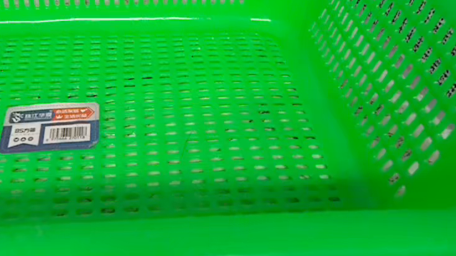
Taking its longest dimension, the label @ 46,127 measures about 6 centimeters.
